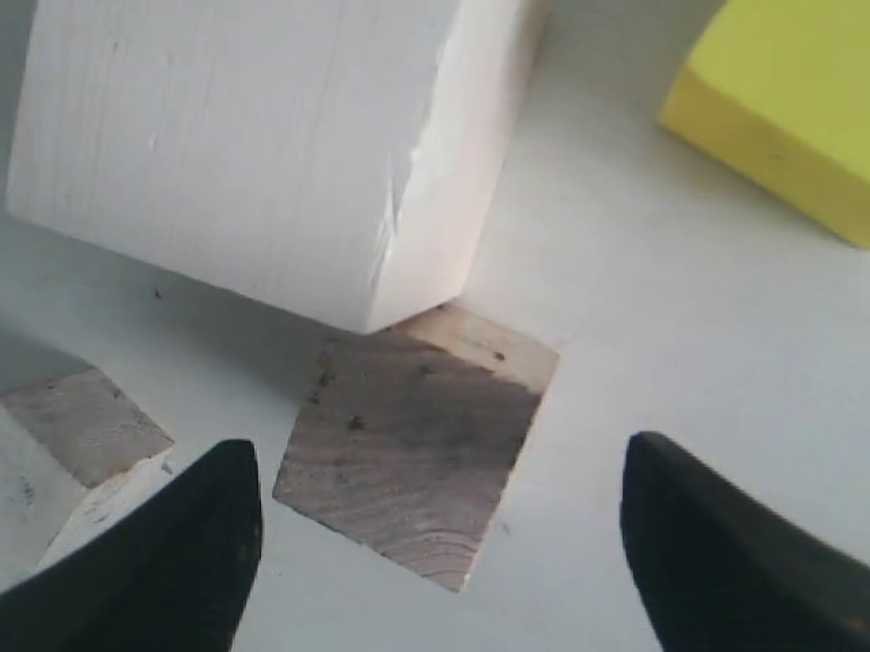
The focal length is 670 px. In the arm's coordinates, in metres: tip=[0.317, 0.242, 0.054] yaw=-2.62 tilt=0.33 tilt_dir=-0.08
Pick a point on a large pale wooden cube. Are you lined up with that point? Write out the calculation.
Large pale wooden cube: pixel (297, 155)
Spot straight below the gripper: (465, 443)
Offset right in the picture ≈ -0.025 m
Offset up in the picture ≈ 0.058 m
Picture right, in the arm's axes = (cos(yaw), sin(yaw)) = (cos(-2.62), sin(-2.62)) = (-0.867, -0.498)
Picture up, in the arm's axes = (-sin(yaw), cos(yaw)) = (0.498, -0.867)
Move = offset right × picture right + offset up × picture up = -0.025 × (-0.867, -0.498) + 0.058 × (0.498, -0.867) = (0.051, -0.038) m
Goal = tip + move = (0.317, 0.242) + (0.051, -0.038) = (0.368, 0.204) m
Length of the move = √(0.051² + (-0.038)²) = 0.064 m
Lined up (within 0.02 m)? 0.064 ≥ 0.02, so no
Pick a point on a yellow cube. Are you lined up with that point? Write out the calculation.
Yellow cube: pixel (771, 91)
Spot straight below the gripper: (465, 443)
Offset right in the picture ≈ 0.051 m
Offset up in the picture ≈ 0.070 m
Picture right, in the arm's axes = (cos(yaw), sin(yaw)) = (cos(-2.62), sin(-2.62)) = (-0.867, -0.498)
Picture up, in the arm's axes = (-sin(yaw), cos(yaw)) = (0.498, -0.867)
Move = offset right × picture right + offset up × picture up = 0.051 × (-0.867, -0.498) + 0.070 × (0.498, -0.867) = (-0.009, -0.086) m
Goal = tip + move = (0.317, 0.242) + (-0.009, -0.086) = (0.308, 0.156) m
Length of the move = √((-0.009)² + (-0.086)²) = 0.086 m
Lined up (within 0.02 m)? 0.086 ≥ 0.02, so no
